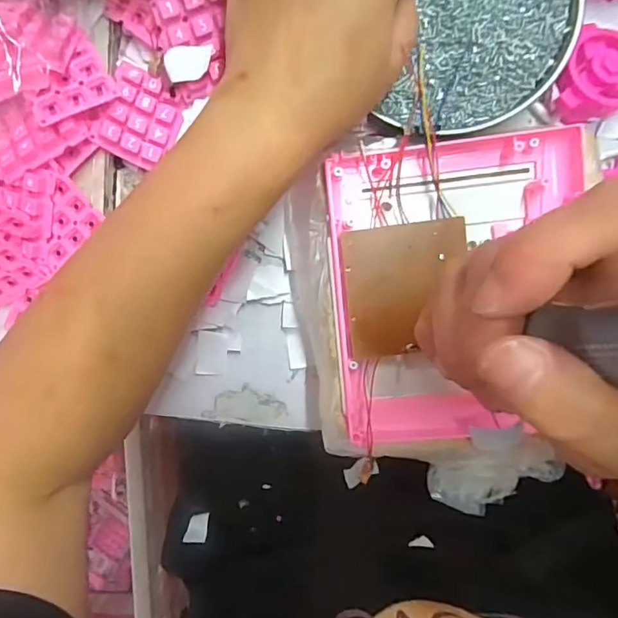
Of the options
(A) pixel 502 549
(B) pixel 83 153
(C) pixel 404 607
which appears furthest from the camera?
(A) pixel 502 549

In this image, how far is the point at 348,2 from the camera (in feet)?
0.719

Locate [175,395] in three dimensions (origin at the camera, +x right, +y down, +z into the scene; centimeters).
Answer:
(-9.3, 5.9, 32.8)

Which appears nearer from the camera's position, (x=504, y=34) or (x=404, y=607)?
(x=404, y=607)

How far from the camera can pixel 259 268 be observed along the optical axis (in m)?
0.322

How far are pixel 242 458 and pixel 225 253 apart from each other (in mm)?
251

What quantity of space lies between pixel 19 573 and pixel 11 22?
0.939 ft

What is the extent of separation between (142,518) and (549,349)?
58.7cm

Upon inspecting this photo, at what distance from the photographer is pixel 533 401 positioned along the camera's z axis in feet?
0.459

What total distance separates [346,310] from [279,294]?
0.050m

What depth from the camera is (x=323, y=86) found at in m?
0.227

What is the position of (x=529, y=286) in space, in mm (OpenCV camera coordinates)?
(53, -5, 136)

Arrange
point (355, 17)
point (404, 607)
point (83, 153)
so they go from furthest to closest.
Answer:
point (83, 153), point (404, 607), point (355, 17)

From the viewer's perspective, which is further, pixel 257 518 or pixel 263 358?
pixel 257 518

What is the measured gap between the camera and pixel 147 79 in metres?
0.304

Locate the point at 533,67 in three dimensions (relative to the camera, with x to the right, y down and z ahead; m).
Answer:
(0.121, -0.136, 0.306)

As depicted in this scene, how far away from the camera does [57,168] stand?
286 millimetres

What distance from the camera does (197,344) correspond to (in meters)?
0.323

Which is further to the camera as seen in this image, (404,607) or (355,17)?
(404,607)

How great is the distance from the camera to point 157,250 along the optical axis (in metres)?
0.215

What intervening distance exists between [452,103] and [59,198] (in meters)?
0.245

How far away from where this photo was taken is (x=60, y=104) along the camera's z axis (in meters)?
0.271

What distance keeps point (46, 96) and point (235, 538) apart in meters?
0.360
